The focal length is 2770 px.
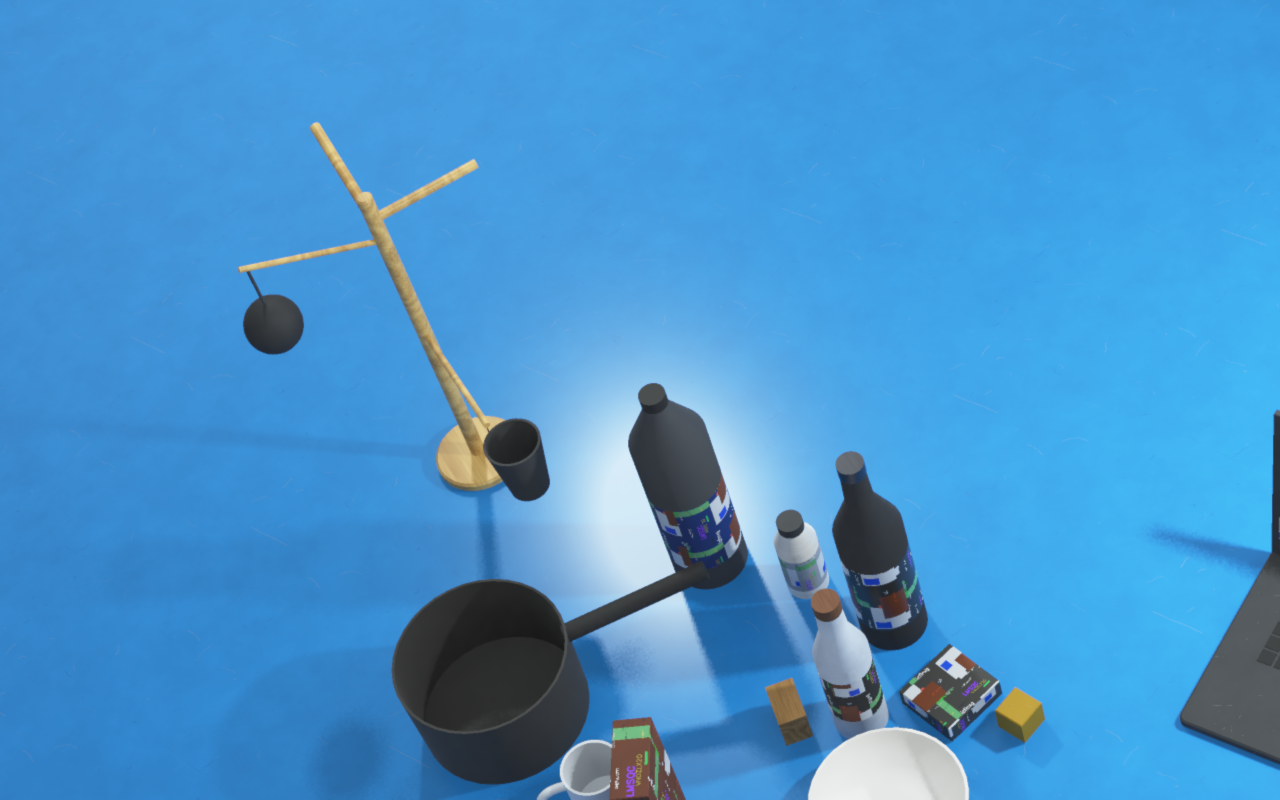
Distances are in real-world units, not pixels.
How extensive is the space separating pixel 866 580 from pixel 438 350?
0.565 m

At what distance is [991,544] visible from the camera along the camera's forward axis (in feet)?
10.235

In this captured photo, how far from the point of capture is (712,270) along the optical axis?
346.4 centimetres

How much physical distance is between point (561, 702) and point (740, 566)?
0.283 m

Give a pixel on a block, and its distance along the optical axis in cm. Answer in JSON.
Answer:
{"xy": [789, 711], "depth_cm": 299.3}

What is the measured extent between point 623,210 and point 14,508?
856 mm

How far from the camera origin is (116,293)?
3.674 m

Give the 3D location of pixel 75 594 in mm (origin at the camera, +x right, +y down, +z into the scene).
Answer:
(-687, 237, 3375)

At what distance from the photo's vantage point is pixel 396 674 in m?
3.061

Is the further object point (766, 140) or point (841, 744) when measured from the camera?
point (766, 140)

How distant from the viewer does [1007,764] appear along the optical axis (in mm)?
2944

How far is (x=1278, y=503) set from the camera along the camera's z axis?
9.705 feet

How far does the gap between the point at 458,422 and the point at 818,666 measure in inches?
24.23

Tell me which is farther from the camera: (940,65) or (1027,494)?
(940,65)

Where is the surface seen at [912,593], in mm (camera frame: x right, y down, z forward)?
(295, 210, 3005)

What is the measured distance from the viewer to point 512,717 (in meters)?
3.117

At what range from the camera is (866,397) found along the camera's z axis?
129.41 inches

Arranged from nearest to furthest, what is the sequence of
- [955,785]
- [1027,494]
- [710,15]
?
[955,785] → [1027,494] → [710,15]
